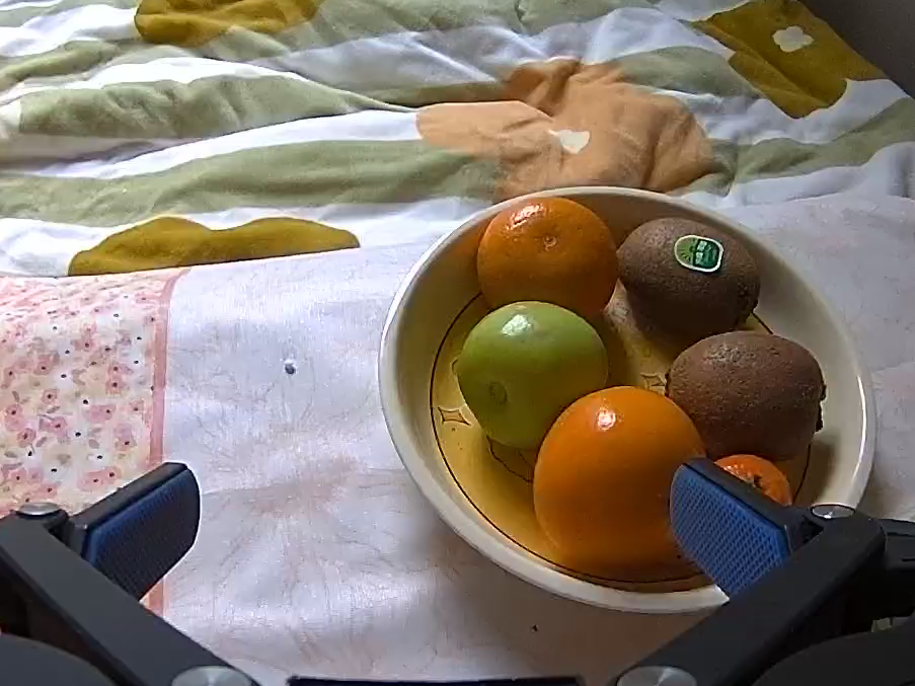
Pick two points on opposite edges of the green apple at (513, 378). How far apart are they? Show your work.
Real size: about 5.2 cm
Edges: (474, 414), (582, 318)
Size in pixels = sqrt((582 - 474)^2 + (414 - 318)^2) = 144 px
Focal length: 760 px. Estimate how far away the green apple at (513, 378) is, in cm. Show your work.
Distance = focal length * real size / size in pixels = 760 * 5.2 / 144 = 27.4 cm
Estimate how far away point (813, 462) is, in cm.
27.5
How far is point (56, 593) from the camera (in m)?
0.07
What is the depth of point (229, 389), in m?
0.31
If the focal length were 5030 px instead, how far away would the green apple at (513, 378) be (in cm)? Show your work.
Distance = focal length * real size / size in pixels = 5030 * 5.2 / 144 = 181.6 cm
